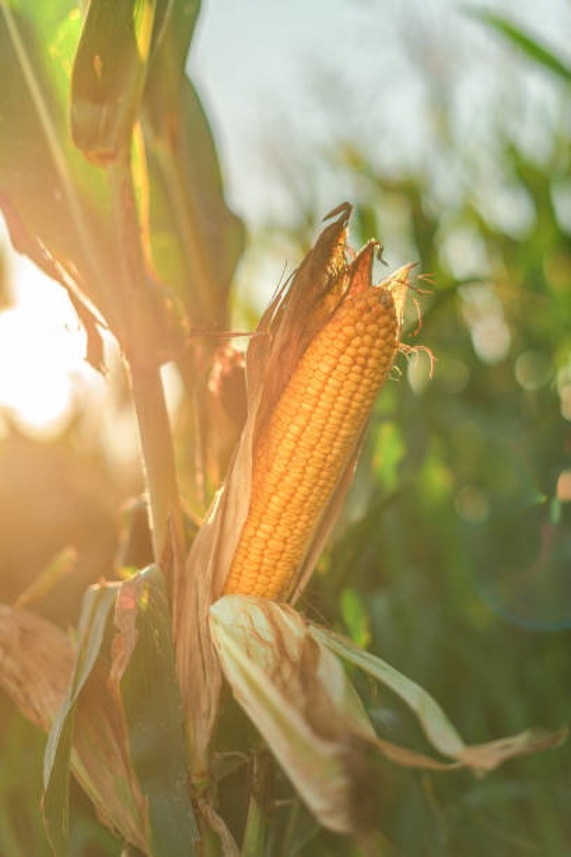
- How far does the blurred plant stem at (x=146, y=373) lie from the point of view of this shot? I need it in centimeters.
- 47.6 centimeters
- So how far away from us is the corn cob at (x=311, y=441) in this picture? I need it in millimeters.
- 429 millimeters
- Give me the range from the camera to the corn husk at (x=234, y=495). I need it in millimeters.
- 441 millimeters
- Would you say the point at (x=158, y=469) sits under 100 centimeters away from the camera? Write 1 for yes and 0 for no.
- 1
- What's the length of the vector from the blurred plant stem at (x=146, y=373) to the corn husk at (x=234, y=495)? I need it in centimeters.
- 8.4 centimeters
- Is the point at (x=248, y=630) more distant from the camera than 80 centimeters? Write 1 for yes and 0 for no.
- 0
